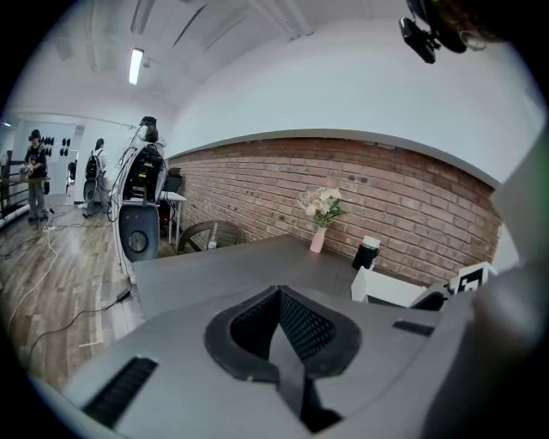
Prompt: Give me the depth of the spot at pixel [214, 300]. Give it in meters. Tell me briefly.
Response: Maybe 0.220 m.

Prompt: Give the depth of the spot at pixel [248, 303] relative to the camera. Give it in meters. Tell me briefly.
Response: About 0.077 m.

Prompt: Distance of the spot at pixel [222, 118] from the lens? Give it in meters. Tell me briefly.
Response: 1.156 m, roughly.

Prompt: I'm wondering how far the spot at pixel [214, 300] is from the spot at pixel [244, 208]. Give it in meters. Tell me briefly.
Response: ~0.964 m

